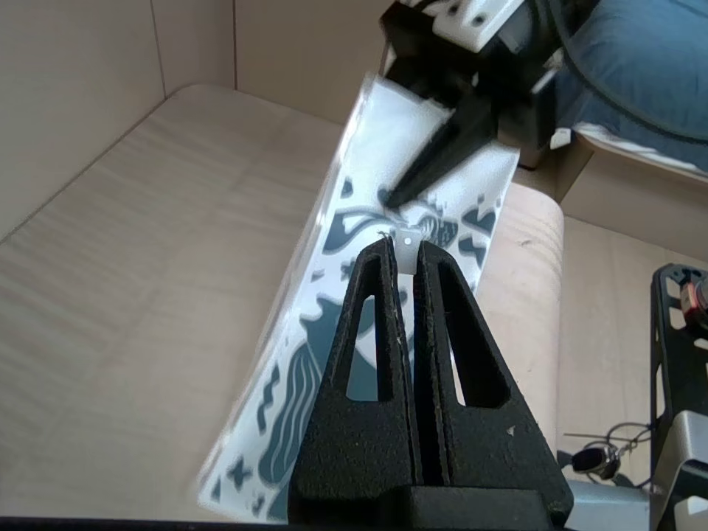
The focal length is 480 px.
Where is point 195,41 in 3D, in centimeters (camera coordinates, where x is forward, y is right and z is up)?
(38.9, -12.6, 17.9)

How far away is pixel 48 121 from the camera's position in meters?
0.29

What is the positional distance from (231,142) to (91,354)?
192 mm

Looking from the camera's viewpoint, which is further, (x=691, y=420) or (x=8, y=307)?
(x=691, y=420)

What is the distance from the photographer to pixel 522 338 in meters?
0.31

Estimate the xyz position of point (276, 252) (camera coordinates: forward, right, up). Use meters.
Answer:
(0.319, -0.051, 0.008)

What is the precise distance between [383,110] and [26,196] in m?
0.23

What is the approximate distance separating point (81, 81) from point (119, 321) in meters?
0.16

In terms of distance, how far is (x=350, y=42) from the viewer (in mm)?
363

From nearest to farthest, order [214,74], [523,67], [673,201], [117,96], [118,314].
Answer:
[523,67]
[118,314]
[117,96]
[214,74]
[673,201]

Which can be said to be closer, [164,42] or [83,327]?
[83,327]

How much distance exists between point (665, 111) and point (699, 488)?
3.444 ft

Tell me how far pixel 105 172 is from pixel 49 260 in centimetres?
8.0

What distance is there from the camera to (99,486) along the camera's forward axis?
0.22m

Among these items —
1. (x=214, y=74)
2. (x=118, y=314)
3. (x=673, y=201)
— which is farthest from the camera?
(x=673, y=201)

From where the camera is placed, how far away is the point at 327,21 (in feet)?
1.18

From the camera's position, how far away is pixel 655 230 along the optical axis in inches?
56.70

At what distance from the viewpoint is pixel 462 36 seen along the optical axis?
0.23 metres

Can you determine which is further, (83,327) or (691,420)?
(691,420)

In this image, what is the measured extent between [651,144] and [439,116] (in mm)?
1204

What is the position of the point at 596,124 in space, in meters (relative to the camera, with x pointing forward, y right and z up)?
(1.242, 0.632, 0.367)

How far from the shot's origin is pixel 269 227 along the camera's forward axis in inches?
13.07

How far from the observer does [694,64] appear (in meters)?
1.13
